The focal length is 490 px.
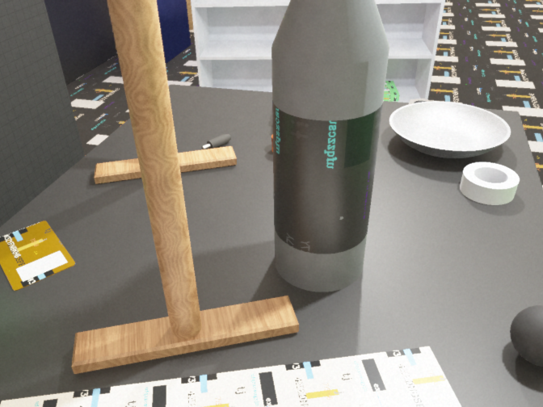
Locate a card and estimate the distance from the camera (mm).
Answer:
(31, 254), 437 mm

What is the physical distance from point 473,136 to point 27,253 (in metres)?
0.511

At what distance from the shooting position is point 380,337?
35.8cm

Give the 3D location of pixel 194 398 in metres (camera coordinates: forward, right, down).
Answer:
(0.316, -0.050, 0.127)

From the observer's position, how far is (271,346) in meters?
0.351

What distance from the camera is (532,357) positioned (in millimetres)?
322

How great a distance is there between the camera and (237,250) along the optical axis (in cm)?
44.0

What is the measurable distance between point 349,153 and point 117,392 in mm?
221

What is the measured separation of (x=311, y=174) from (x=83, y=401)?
213 millimetres

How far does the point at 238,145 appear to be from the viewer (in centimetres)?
60.7

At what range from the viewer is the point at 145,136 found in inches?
9.94

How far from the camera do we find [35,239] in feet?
1.494

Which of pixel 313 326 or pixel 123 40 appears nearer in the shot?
pixel 123 40

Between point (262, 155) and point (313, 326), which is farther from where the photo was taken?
point (262, 155)

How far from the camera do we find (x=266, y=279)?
408 mm

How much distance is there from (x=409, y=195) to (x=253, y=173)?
169mm

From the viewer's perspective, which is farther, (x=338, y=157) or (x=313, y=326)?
(x=313, y=326)

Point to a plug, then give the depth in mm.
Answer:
(217, 141), 596 mm

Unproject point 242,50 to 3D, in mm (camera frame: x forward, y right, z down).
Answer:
(1567, -95, -492)
